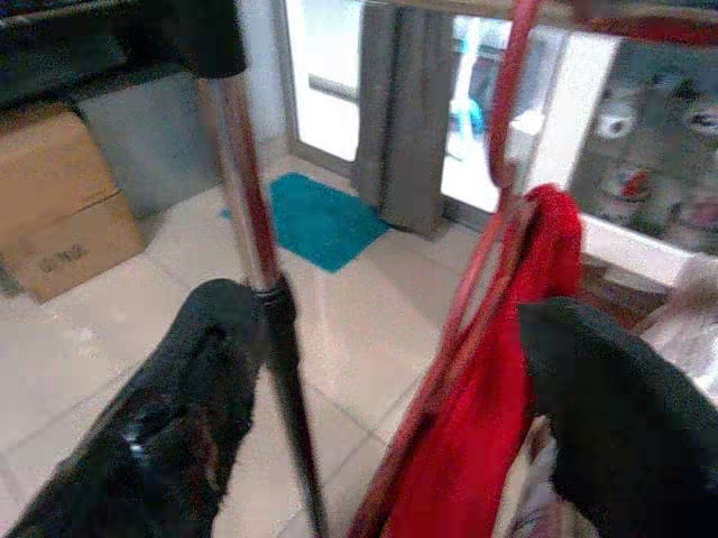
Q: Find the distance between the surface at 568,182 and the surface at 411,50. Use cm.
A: 49.7 centimetres.
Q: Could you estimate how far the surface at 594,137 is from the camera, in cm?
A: 65.8 centimetres.
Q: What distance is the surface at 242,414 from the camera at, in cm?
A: 7.4 centimetres.
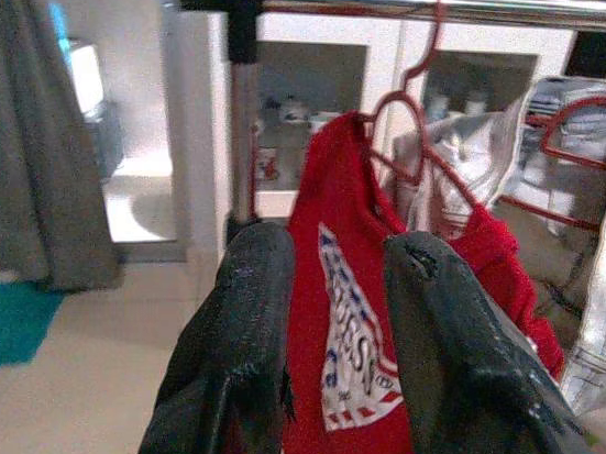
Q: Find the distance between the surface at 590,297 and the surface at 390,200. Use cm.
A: 20.6 centimetres.
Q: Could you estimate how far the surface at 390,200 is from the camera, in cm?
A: 48.5 centimetres.
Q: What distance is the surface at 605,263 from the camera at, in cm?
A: 35.7 centimetres.
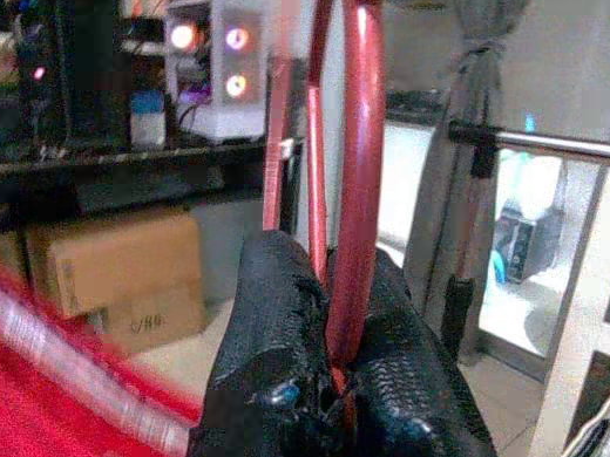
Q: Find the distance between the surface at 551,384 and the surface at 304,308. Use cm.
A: 114.5 centimetres.
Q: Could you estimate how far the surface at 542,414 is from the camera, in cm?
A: 105.8 centimetres.
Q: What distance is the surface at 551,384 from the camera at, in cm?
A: 103.4 centimetres.
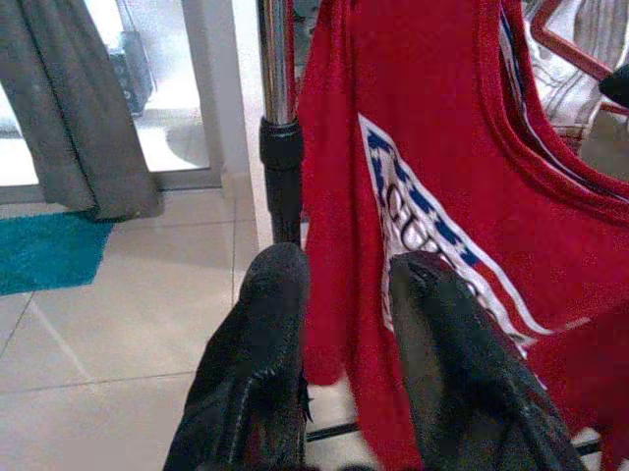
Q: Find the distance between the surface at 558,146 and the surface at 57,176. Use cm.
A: 124.1 centimetres.
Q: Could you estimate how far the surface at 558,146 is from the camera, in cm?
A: 24.2 centimetres.
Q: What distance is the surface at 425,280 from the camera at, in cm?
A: 8.1 centimetres.
